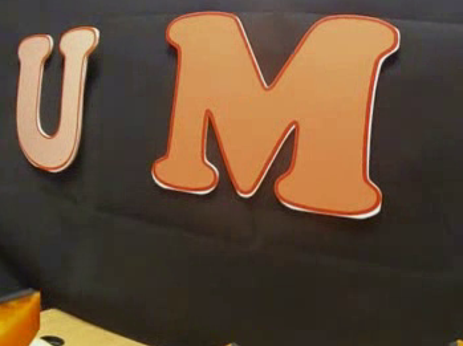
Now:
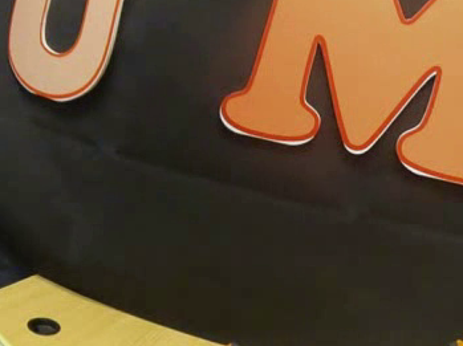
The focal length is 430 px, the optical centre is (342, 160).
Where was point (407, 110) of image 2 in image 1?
[278, 159]
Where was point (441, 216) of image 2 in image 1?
[323, 243]
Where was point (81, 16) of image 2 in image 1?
[59, 108]
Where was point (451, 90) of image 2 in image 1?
[309, 139]
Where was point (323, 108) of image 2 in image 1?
[218, 164]
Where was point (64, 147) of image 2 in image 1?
[61, 207]
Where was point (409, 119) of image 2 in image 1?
[280, 166]
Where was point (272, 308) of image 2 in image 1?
[216, 326]
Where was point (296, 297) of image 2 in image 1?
[231, 316]
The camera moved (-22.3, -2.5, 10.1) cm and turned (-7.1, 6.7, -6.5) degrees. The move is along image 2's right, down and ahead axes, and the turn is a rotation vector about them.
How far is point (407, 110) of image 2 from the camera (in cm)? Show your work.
Same point in image 1: (278, 159)
Lens distortion: too large to triangulate
Depth by eye ~ 46.9 cm
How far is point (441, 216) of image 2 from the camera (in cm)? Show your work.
Same point in image 1: (323, 243)
Lens distortion: too large to triangulate
Depth by eye ~ 49.4 cm
